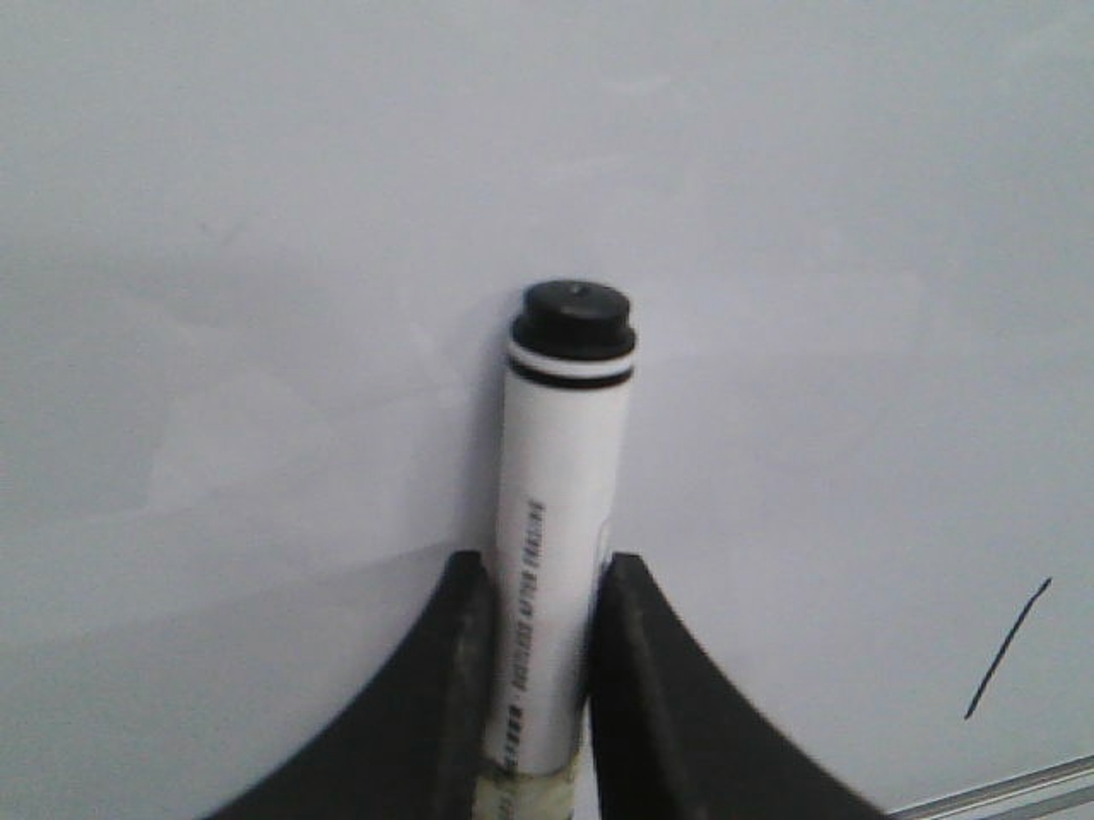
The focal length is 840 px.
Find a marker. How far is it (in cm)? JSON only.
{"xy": [571, 340], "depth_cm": 9.6}
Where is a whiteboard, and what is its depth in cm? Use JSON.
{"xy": [282, 214], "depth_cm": 8.7}
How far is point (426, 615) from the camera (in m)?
0.093
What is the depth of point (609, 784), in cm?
9.3
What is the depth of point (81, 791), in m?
0.126
